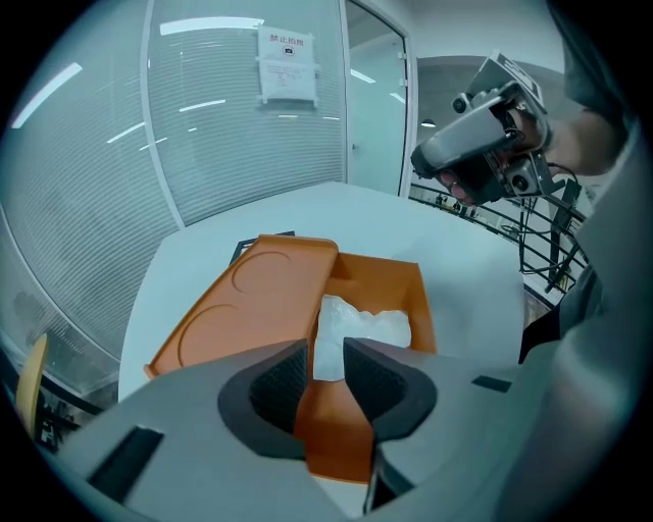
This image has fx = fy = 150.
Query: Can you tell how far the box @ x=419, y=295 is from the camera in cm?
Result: ~17.9 cm
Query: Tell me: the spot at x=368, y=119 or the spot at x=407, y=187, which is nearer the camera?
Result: The spot at x=368, y=119
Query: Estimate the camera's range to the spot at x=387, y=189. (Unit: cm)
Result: ~181.8 cm
